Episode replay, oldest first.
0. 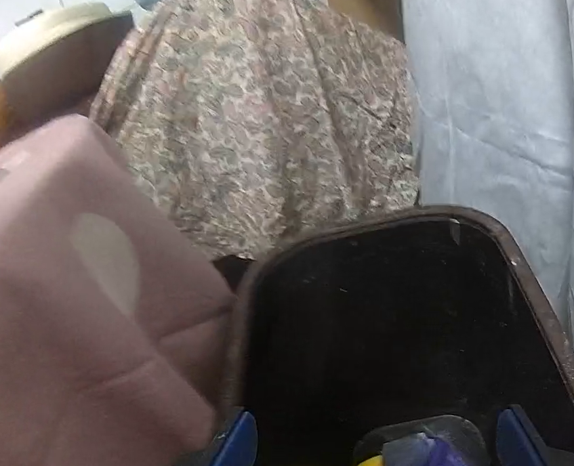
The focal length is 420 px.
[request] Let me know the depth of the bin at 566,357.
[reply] roughly 7.0 inches
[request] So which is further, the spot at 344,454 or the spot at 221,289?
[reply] the spot at 344,454
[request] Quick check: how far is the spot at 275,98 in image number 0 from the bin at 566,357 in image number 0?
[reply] roughly 23.5 inches
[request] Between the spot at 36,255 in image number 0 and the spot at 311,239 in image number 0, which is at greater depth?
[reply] the spot at 311,239 in image number 0
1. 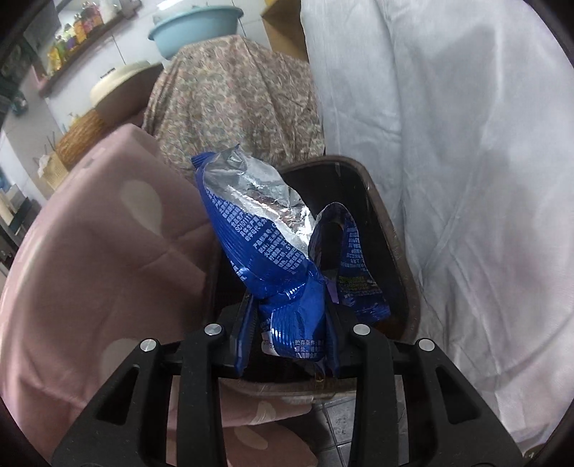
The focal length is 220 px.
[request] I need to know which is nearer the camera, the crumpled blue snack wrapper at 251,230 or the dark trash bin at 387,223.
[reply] the crumpled blue snack wrapper
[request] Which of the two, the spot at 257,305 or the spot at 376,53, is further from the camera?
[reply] the spot at 376,53
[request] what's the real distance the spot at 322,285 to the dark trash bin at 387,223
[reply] roughly 5.7 inches
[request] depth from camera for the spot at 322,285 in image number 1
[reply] roughly 3.9 inches
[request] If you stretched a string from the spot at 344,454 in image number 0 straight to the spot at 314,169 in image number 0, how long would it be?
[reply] roughly 19.4 inches
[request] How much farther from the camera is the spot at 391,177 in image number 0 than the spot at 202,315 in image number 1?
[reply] 22.4 inches
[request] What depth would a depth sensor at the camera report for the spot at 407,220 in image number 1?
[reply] roughly 10.1 inches
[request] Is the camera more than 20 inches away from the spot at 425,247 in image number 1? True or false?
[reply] false
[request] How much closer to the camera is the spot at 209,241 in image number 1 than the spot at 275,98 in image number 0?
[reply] 15.0 inches
